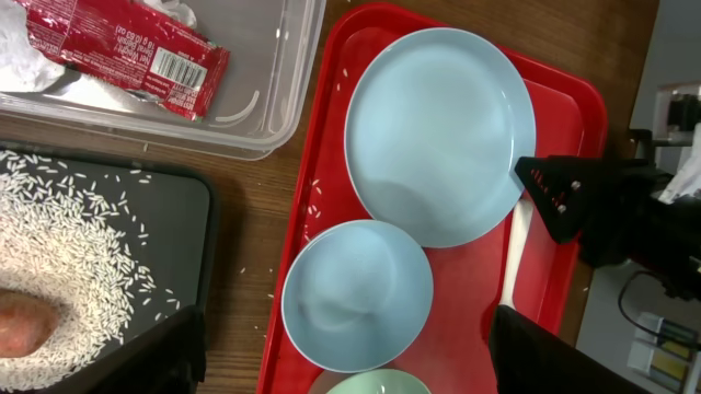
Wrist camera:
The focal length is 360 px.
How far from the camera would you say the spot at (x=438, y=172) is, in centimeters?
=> about 32.2 centimeters
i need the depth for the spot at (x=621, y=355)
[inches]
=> about 14.3 inches
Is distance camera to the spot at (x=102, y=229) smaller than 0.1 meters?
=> no
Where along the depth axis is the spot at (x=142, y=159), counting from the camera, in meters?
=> about 0.257 meters
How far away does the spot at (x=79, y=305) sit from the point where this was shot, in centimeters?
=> about 25.2 centimeters
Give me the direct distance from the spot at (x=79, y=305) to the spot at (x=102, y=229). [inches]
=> about 2.3 inches
